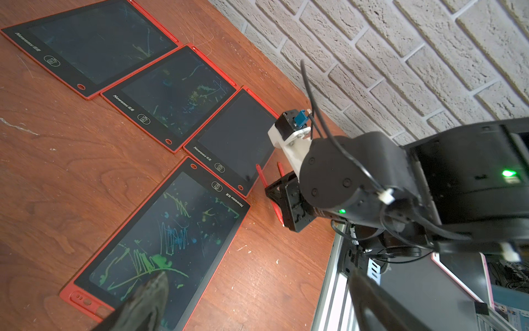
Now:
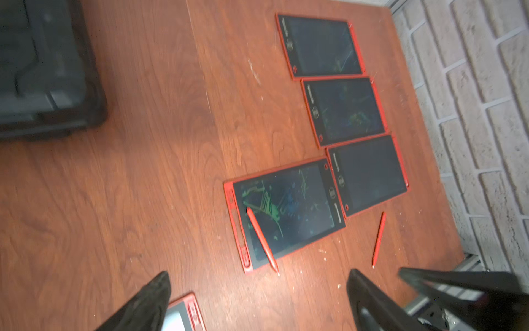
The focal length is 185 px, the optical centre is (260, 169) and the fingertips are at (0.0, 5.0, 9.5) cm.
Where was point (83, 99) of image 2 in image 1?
out of view
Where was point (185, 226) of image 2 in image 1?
out of view
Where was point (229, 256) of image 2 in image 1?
out of view
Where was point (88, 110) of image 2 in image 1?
out of view
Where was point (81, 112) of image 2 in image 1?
out of view
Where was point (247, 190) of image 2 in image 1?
[105, 271]
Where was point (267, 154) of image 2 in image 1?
[108, 207]
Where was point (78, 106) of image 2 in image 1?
out of view
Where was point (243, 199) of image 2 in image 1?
[106, 286]
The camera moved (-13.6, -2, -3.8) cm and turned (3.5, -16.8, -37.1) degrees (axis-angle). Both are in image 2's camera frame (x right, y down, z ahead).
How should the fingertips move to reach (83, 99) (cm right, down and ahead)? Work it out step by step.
Match in image 1: out of view, so can't triangulate
Depth by eye: about 20.6 cm
Right of the camera: about -19.8 cm
Down from the camera: about -7.3 cm
Offset = (right, down, depth) - fingertips = (-19.8, -7.3, 20.6) - (0.0, 5.0, 9.5) = (-19.8, -12.3, 11.1) cm
Between the fingers? no
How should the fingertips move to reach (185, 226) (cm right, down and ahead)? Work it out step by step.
Match in image 1: out of view, so can't triangulate
Depth by eye: about 28.2 cm
Right of the camera: about -11.5 cm
Down from the camera: about 8.0 cm
Offset = (right, down, depth) - fingertips = (-11.5, 8.0, 28.2) - (0.0, 5.0, 9.5) = (-11.5, 3.0, 18.7) cm
Between the fingers? no
